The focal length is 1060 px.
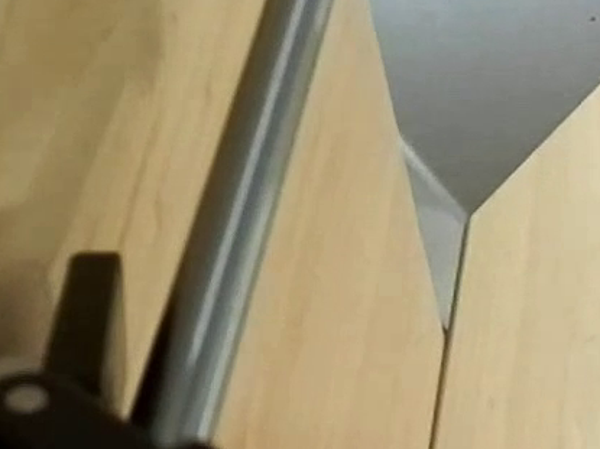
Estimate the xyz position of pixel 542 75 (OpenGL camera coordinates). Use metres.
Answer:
(0.109, 0.068, -0.489)

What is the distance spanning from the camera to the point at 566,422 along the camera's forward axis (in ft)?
2.004

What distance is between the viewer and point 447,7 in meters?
0.457

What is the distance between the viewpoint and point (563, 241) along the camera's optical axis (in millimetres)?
656

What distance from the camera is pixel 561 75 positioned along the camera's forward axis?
0.490m

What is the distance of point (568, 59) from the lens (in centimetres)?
48.4

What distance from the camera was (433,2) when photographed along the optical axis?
454 mm

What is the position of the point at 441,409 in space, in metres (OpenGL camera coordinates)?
(0.065, -0.086, -0.501)

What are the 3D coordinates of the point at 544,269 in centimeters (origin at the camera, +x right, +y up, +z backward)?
(14.0, -2.6, -62.5)

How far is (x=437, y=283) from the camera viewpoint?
1.686 feet

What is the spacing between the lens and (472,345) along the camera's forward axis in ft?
1.759

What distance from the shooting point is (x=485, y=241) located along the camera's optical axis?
22.41 inches
